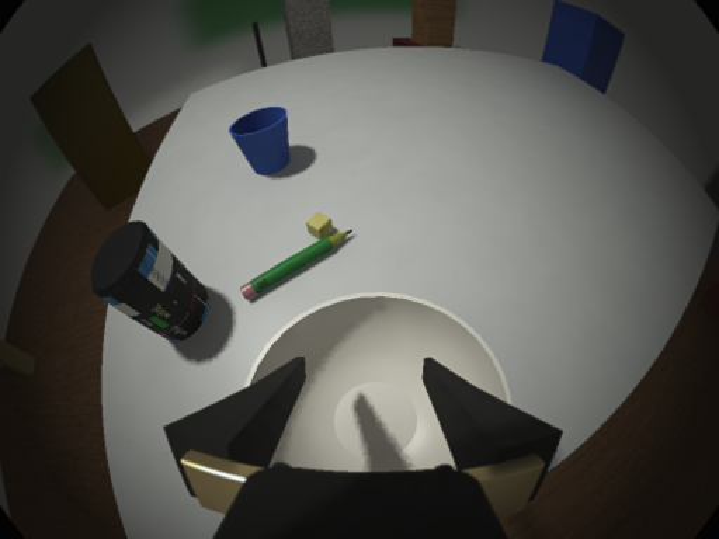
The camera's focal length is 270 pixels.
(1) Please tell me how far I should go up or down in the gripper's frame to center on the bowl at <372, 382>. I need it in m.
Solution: 0.035 m down.
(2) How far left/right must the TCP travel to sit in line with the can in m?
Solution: 0.164 m left.
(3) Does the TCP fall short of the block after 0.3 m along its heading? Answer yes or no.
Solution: No.
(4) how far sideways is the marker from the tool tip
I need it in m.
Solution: 0.070 m left.
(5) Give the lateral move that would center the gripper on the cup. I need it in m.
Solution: 0.126 m left.
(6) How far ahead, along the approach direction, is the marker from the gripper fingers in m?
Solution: 0.108 m.
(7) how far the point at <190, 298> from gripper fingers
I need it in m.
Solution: 0.175 m.
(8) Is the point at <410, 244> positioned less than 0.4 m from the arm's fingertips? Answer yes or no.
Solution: Yes.
